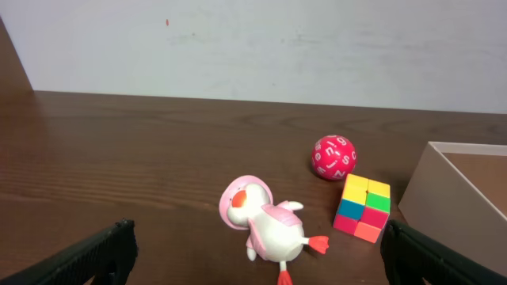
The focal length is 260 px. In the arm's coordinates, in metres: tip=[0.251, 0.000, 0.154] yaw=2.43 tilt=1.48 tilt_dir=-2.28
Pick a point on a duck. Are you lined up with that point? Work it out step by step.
Duck: at (277, 241)
Going straight down, the gripper lands: below the image
Offset right in the image ≈ 0.027 m
Offset up in the image ≈ 0.094 m
Image right, in the arm's axes = (cos(yaw), sin(yaw)) = (cos(2.43), sin(2.43)) = (-0.757, 0.653)
Image up, in the arm's axes = (-sin(yaw), cos(yaw)) = (-0.653, -0.757)
Move = offset right · image right + offset up · image up = 0.027 · (-0.757, 0.653) + 0.094 · (-0.653, -0.757) = (-0.082, -0.054) m
Goal = tip + move = (0.251, 0.000) + (-0.082, -0.054) = (0.169, -0.054) m
Length of the move = √((-0.082)² + (-0.054)²) = 0.098 m
Lined up (within 0.02 m)? 0.098 ≥ 0.02, so no
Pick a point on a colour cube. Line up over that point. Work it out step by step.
Colour cube: at (361, 217)
Going straight down, the gripper lands: below the image
Offset right in the image ≈ 0.122 m
Offset up in the image ≈ 0.132 m
Image right, in the arm's axes = (cos(yaw), sin(yaw)) = (cos(2.43), sin(2.43)) = (-0.757, 0.653)
Image up, in the arm's axes = (-sin(yaw), cos(yaw)) = (-0.653, -0.757)
Move = offset right · image right + offset up · image up = 0.122 · (-0.757, 0.653) + 0.132 · (-0.653, -0.757) = (-0.179, -0.020) m
Goal = tip + move = (0.251, 0.000) + (-0.179, -0.020) = (0.072, -0.020) m
Length of the move = √((-0.179)² + (-0.020)²) = 0.180 m
Lined up before the move (within 0.02 m)? 0.180 ≥ 0.02, so no
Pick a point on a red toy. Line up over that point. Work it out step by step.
Red toy: at (333, 153)
Going straight down, the gripper lands: below the image
Offset right in the image ≈ 0.111 m
Offset up in the image ≈ 0.224 m
Image right, in the arm's axes = (cos(yaw), sin(yaw)) = (cos(2.43), sin(2.43)) = (-0.757, 0.653)
Image up, in the arm's axes = (-sin(yaw), cos(yaw)) = (-0.653, -0.757)
Move = offset right · image right + offset up · image up = 0.111 · (-0.757, 0.653) + 0.224 · (-0.653, -0.757) = (-0.230, -0.097) m
Goal = tip + move = (0.251, 0.000) + (-0.230, -0.097) = (0.021, -0.097) m
Length of the move = √((-0.230)² + (-0.097)²) = 0.250 m
Lined up before the move (within 0.02 m)? 0.250 ≥ 0.02, so no
